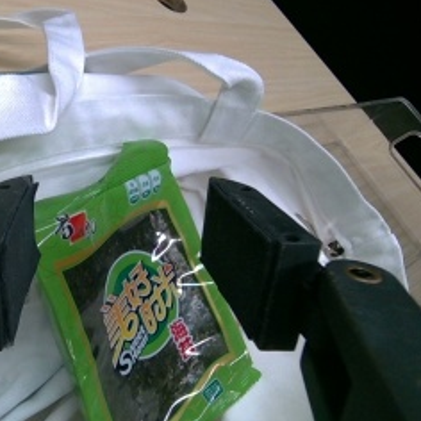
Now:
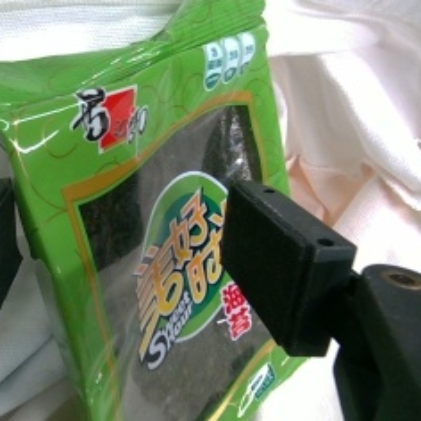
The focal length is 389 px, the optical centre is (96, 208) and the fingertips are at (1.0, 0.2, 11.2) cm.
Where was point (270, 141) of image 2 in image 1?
[187, 228]
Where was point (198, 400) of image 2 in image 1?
[164, 402]
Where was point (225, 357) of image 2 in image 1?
[180, 373]
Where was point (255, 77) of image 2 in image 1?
[169, 191]
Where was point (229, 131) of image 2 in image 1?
[157, 224]
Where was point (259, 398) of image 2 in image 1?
[215, 407]
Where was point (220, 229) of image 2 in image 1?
[159, 285]
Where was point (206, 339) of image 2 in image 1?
[162, 359]
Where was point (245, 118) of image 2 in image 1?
[166, 216]
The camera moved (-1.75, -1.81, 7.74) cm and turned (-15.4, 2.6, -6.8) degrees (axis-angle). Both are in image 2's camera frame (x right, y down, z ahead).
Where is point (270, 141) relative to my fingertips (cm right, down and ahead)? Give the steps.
In image 1: (187, 228)
Lens distortion: small
Without the rotation = (187, 228) rotated by (15.4, -2.6, 6.8) degrees = (173, 132)
Parallax in x = 173 − 270 = -97 px
Pixels from centre = 173 − 96 = 77 px
Depth = (focal length × move right − pixels from centre × move ahead) ÷ parallax = (389 × (-1.75) − 77 × 7.74) ÷ (-97) = (-680.75 − 595.98) ÷ (-97) = -1276.73 ÷ (-97) = 13.2 cm
Right of the camera = (x − centre x) × depth ÷ focal length = (270 − 96) × 13.2 ÷ 389 = 5.9 cm
Down from the camera = (y − centre y) × depth ÷ focal length = (141 − 208) × 13.2 ÷ 389 = -2.3 cm
Offset = (right, down, depth) − fingertips = (5.9, -2.3, 13.2) − (1.0, 0.2, 11.2) = (4.9, -2.5, 2.0) cm
Between the fingers? no
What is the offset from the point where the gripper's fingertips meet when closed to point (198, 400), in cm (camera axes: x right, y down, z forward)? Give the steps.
In image 1: (164, 402)
Lens distortion: small
Without the rotation = (164, 402) rotated by (15.4, -2.6, 6.8) degrees = (125, 289)
Parallax in y = 289 − 400 = -111 px
Pixels from centre = 289 − 208 = 81 px
Depth = (focal length × move down − pixels from centre × move ahead) ÷ parallax = (389 × (-1.81) − 81 × 7.74) ÷ (-111) = (-704.09 − 626.94) ÷ (-111) = -1331.03 ÷ (-111) = 12.0 cm
Right of the camera = (x − centre x) × depth ÷ focal length = (198 − 96) × 12.0 ÷ 389 = 3.1 cm
Down from the camera = (y − centre y) × depth ÷ focal length = (400 − 208) × 12.0 ÷ 389 = 5.9 cm
Offset = (right, down, depth) − fingertips = (3.1, 5.9, 12.0) − (1.0, 0.2, 11.2) = (2.1, 5.7, 0.8) cm
Between the fingers? no
